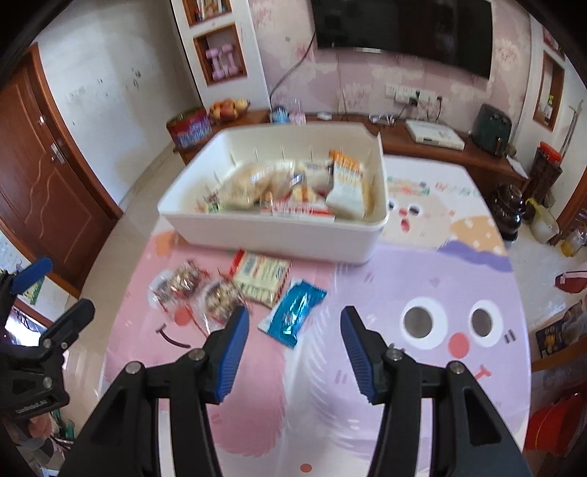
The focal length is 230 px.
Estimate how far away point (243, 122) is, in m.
1.081
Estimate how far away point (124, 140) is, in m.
1.485
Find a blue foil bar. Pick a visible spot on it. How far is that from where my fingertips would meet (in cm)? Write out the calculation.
Where the fingertips would meet: at (295, 314), depth ≈ 12.9 cm
Blue foil bar: at (294, 312), depth ≈ 23.9 cm
Forward = object depth - fingertip depth = 23.9 - 12.9 = 11.0 cm
Right of the fingertips ≈ -0.1 cm
Down from the fingertips ≈ 2.8 cm
Distance = √(forward² + right² + down²) = √(11.0² + (-0.1)² + 2.8²) = 11.4 cm
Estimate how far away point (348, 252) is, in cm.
26.0
